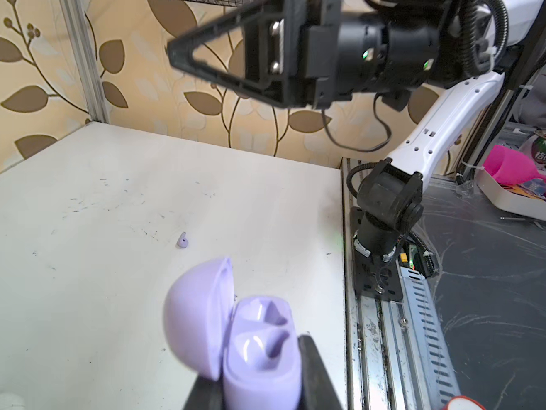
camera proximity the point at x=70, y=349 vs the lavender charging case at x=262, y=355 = lavender charging case at x=262, y=355
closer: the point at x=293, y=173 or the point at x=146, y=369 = point at x=146, y=369
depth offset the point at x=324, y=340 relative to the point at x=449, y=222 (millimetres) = -209
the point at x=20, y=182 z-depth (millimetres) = 539
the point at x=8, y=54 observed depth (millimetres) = 550
